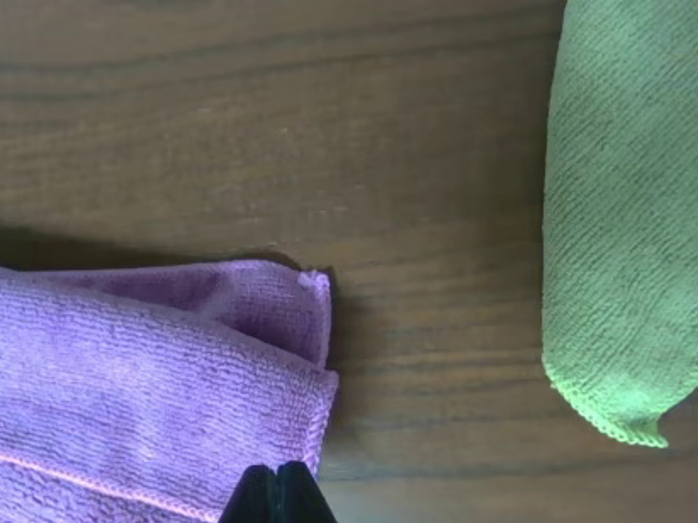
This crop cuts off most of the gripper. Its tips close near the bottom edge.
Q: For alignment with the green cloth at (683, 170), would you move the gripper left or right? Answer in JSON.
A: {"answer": "right"}
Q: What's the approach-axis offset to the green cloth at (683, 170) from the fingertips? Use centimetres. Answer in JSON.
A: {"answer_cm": 8.7}
